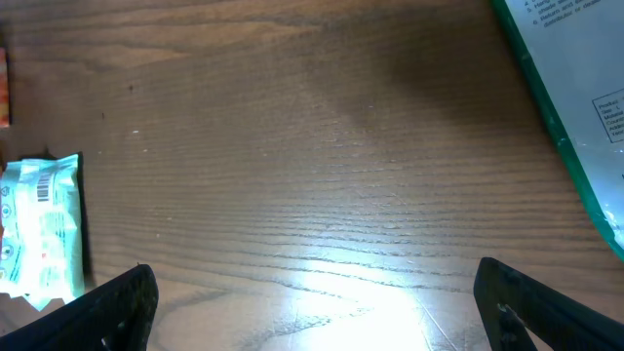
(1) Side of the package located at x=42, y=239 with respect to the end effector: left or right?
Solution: left
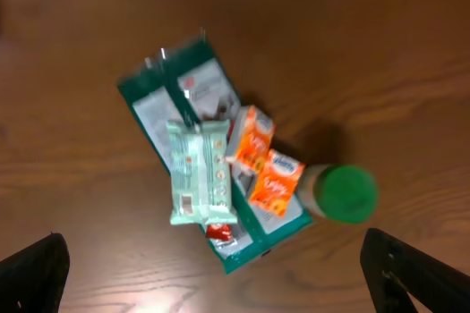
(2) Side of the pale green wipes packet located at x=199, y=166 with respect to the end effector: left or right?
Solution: left
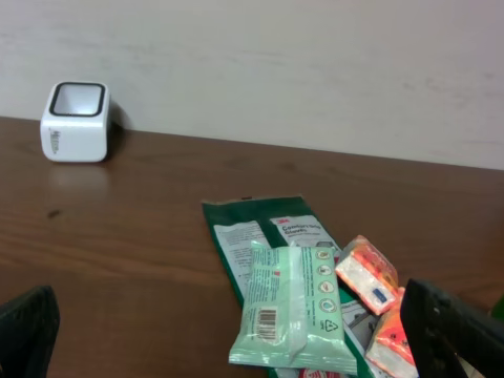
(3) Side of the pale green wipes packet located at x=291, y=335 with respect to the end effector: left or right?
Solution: right
